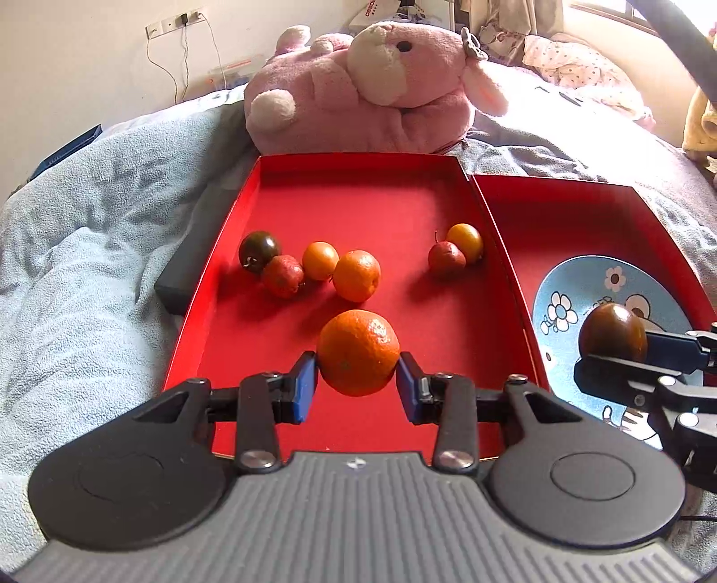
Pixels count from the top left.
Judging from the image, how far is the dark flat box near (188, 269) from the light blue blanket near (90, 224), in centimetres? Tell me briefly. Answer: About 21.8 centimetres apart.
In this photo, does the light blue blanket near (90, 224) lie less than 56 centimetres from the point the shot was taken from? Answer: yes
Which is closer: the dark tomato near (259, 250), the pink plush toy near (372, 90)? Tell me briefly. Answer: The dark tomato, it seems.
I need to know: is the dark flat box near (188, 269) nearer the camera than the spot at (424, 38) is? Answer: yes
